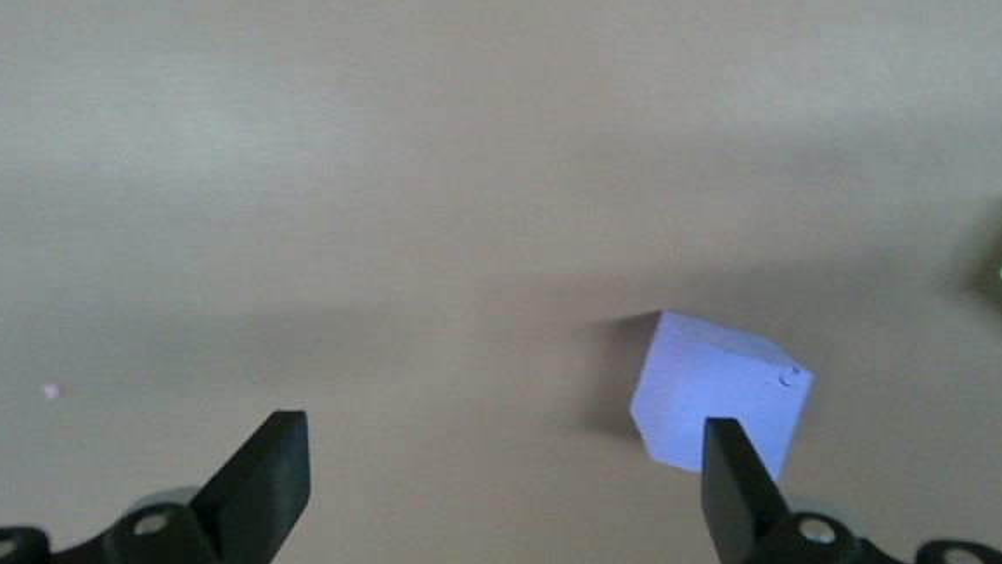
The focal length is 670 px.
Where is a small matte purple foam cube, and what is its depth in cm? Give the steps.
Pixel: (706, 371)
Edge pixels: (641, 377), (793, 426)
Size in pixels = √((793 − 641)² + (426 − 377)²) = 160 px
True size ≈ 7.7 cm
Depth = focal length × true size / size in pixels = 670 × 7.7 / 160 = 32.2 cm
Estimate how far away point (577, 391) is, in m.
0.363
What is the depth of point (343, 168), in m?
0.344
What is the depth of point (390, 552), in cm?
36.4
